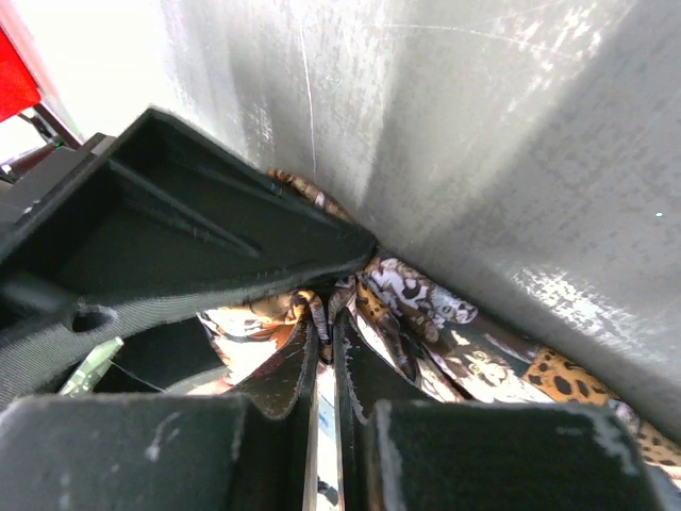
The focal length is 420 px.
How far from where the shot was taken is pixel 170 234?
0.12m

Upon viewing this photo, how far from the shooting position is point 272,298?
5.34 inches

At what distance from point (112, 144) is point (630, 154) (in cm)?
12.5

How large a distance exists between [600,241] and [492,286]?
0.110 ft

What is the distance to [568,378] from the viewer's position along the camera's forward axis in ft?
0.32

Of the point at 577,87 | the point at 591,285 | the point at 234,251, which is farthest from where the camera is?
the point at 234,251

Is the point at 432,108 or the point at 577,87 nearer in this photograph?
the point at 577,87

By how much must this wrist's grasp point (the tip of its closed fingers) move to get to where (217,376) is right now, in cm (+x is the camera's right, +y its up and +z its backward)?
(-4.5, -2.6, -1.6)

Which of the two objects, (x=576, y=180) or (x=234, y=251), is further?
(x=234, y=251)

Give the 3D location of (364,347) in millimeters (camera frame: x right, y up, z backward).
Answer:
(6, -22, -105)

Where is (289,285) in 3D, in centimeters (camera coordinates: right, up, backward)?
(-1.5, -0.8, -12.3)

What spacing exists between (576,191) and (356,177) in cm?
6.0

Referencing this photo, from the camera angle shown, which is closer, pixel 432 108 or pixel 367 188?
pixel 432 108

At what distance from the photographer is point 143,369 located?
0.515ft

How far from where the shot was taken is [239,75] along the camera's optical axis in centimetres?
13.1

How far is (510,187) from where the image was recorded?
0.08 m

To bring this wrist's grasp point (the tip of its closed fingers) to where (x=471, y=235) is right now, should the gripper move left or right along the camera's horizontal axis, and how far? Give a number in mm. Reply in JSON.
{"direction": "right", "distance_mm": 35}

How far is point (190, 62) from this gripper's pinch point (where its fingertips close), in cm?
10.4

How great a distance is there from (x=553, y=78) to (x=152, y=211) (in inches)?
4.17

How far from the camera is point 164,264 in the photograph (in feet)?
0.37

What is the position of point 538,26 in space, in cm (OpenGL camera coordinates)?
(3.0, 3.5, -6.2)

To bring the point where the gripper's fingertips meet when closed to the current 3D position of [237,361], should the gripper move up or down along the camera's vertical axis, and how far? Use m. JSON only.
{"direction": "down", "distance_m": 0.018}

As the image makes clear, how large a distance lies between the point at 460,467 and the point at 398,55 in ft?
0.25

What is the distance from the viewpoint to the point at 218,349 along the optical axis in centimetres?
16.0

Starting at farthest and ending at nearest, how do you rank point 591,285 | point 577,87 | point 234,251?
point 234,251 > point 591,285 > point 577,87

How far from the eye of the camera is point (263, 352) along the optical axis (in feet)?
0.49
